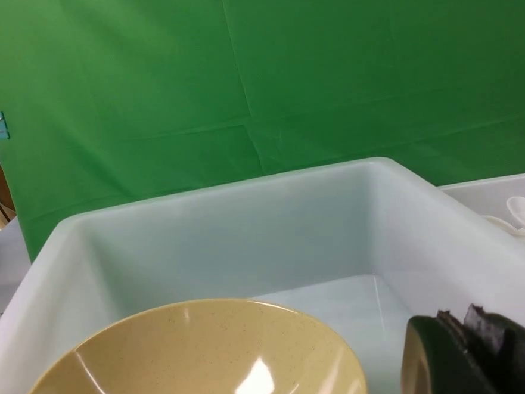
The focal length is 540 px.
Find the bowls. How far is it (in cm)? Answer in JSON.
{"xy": [199, 366], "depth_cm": 43.3}
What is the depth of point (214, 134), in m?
0.670
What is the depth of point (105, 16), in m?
0.615
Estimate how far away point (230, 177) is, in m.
0.691
